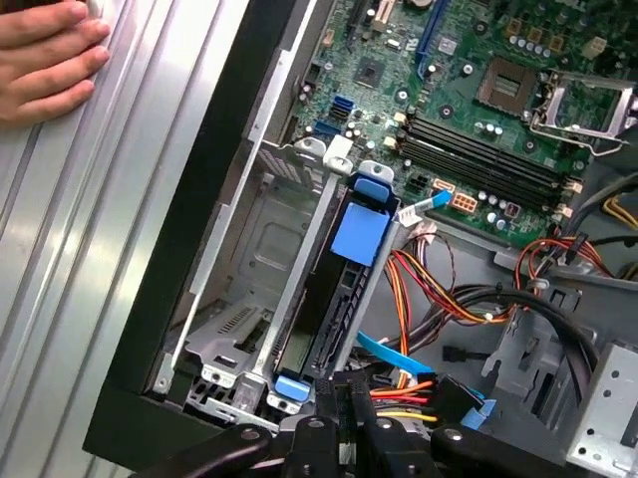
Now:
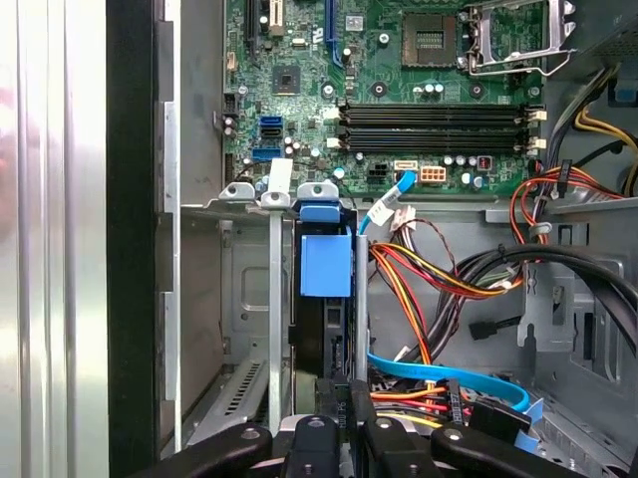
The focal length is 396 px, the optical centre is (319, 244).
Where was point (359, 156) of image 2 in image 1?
[407, 163]
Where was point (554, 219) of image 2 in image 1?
[553, 281]
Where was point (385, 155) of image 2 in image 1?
[429, 171]
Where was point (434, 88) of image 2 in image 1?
[494, 129]
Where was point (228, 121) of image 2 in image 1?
[306, 89]
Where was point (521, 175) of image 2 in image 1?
[539, 233]
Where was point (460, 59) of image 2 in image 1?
[526, 112]
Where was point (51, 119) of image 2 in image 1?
[149, 27]
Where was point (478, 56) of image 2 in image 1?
[542, 116]
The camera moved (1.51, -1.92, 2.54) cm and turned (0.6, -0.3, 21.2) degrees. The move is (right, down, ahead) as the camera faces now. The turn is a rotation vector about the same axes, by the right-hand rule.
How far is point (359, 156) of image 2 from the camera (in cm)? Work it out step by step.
Match in image 1: (407, 163)
Lens distortion: small
With the camera's turn undone = (407, 163) rotated by (-0.6, 0.3, -21.2) degrees = (374, 140)
Parallax in y = 140 − 156 = -16 px
Pixels from centre = 140 − 244 = -104 px
Depth = (focal length × move down − pixels from centre × move ahead) ÷ parallax = (396 × (-1.92) − (-104) × 2.54) ÷ (-16) = (-760.32 − (-264.16)) ÷ (-16) = -496.16 ÷ (-16) = 31.0 cm
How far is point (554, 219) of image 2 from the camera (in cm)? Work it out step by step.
Match in image 1: (553, 281)
Lens distortion: small
With the camera's turn undone = (553, 281) rotated by (-0.6, 0.3, -21.2) degrees = (554, 197)
Parallax in y = 197 − 219 = -22 px
Pixels from centre = 197 − 244 = -47 px
Depth = (focal length × move down − pixels from centre × move ahead) ÷ parallax = (396 × (-1.92) − (-47) × 2.54) ÷ (-22) = (-760.32 − (-119.38)) ÷ (-22) = -640.94 ÷ (-22) = 29.1 cm
